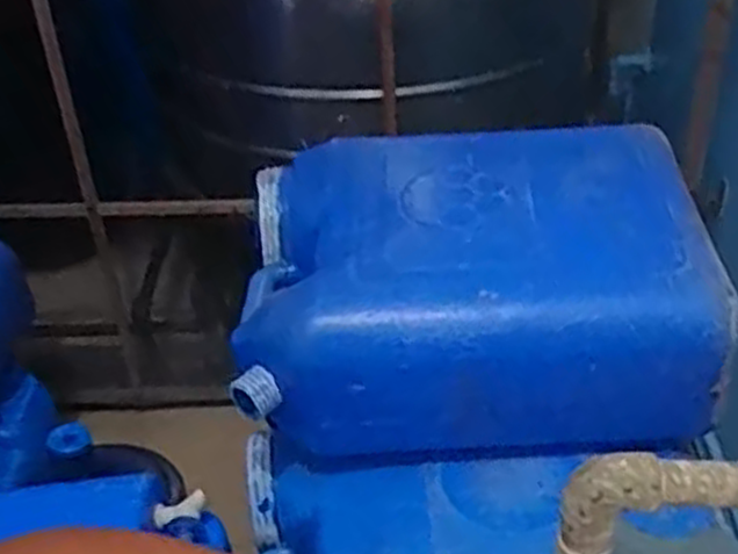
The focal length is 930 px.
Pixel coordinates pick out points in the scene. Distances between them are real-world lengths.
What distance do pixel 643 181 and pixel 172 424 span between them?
1303mm

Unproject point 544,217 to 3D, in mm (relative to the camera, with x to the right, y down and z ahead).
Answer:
(156, -53, 816)

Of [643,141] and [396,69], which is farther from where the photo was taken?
[396,69]

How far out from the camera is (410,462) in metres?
0.808

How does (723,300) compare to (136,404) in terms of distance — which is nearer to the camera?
(723,300)

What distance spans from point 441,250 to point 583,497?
361 mm

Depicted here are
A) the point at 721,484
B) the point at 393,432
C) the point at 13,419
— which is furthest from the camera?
the point at 13,419

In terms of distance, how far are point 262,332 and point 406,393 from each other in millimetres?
126

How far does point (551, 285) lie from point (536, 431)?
0.126 metres

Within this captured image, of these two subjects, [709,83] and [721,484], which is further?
[709,83]

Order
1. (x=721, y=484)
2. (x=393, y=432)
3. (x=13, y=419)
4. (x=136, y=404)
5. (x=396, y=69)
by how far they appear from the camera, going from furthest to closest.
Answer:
(x=136, y=404), (x=396, y=69), (x=13, y=419), (x=393, y=432), (x=721, y=484)

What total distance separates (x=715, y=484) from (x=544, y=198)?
0.442m

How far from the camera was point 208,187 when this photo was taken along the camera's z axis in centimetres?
175.8

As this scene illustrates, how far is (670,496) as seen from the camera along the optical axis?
1.388ft

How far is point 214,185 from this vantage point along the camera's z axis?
5.720 feet

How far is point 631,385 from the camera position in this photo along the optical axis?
74.8 cm

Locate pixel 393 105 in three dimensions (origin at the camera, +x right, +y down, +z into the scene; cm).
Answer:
(4.6, -31.0, 167.5)

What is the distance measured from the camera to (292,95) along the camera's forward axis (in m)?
1.544

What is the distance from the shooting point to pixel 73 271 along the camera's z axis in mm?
2010

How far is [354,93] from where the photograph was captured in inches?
61.93

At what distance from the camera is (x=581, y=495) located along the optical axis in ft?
1.411

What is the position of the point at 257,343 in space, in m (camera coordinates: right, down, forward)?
(-0.090, 0.053, 0.761)

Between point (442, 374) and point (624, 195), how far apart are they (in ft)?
0.811
